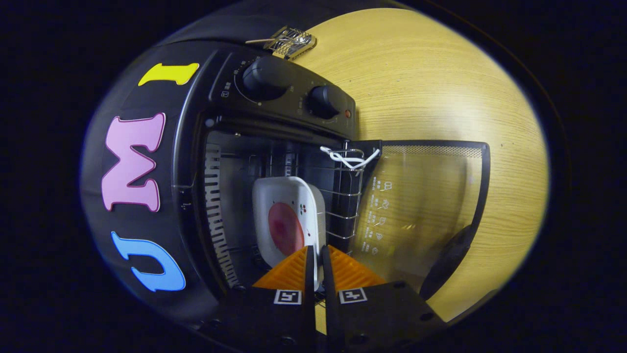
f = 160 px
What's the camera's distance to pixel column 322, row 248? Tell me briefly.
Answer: About 13.9 cm from the camera.
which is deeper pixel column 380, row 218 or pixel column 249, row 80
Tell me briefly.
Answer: pixel column 380, row 218
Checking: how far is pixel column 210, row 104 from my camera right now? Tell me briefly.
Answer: I'd estimate 7.3 cm.
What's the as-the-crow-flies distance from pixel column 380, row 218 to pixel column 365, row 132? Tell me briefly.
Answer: roughly 13.4 cm
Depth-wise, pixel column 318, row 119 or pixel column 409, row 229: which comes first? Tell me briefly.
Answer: Closer: pixel column 318, row 119
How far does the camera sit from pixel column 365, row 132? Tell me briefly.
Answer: That's 20.1 cm.
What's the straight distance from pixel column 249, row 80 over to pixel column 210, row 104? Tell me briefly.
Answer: ~3.3 cm
